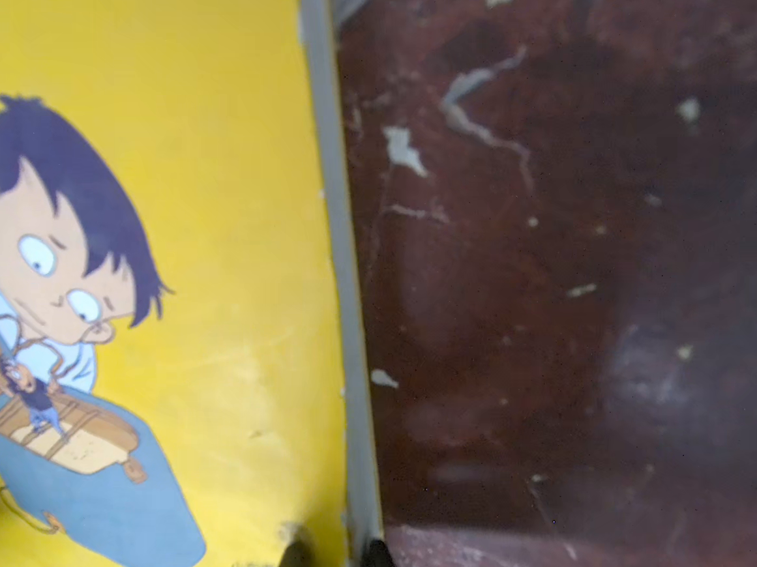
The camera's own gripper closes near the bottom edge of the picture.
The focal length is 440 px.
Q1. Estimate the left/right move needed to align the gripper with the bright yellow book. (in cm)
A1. left: 5.1 centimeters

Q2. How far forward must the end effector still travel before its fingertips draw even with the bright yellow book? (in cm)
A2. roughly 1.6 centimeters

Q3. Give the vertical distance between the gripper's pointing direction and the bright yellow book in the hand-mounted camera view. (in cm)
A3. up: 8.2 centimeters

